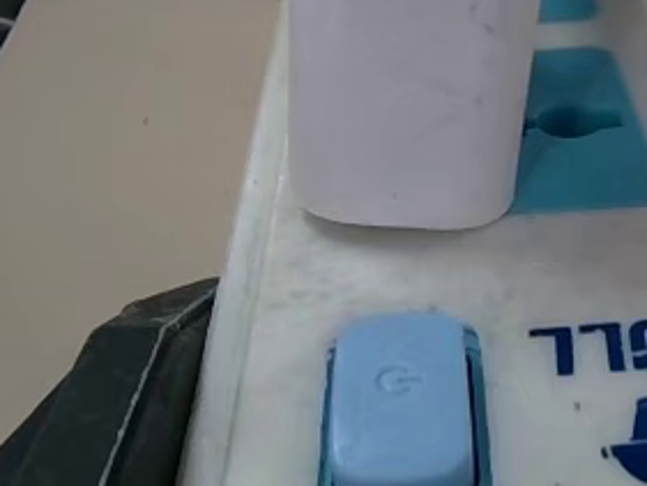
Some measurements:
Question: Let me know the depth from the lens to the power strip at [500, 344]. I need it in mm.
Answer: Estimated at 77 millimeters.

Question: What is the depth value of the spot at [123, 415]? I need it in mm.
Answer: Looks like 71 millimeters.

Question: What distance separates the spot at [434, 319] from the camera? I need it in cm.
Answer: That's 7.7 centimeters.

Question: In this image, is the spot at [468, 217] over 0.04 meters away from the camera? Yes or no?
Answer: yes

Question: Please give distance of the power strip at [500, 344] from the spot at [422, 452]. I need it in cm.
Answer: Best guess: 1.4 centimeters.

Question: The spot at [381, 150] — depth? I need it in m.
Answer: Approximately 0.085 meters.

